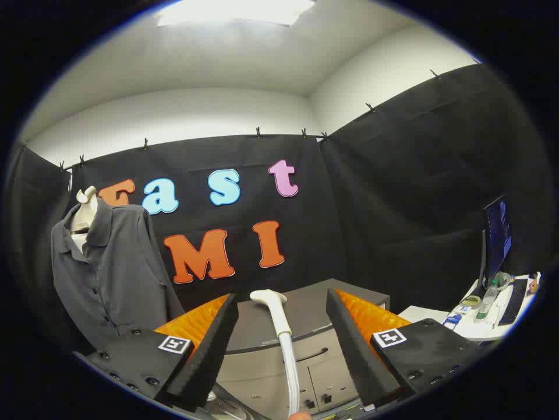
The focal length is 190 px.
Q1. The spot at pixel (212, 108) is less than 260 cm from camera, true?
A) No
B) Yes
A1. B

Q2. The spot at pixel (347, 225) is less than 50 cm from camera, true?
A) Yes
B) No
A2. B

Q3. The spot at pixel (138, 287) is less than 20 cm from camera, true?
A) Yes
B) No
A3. B

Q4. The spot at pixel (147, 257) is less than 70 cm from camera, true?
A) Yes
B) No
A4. A

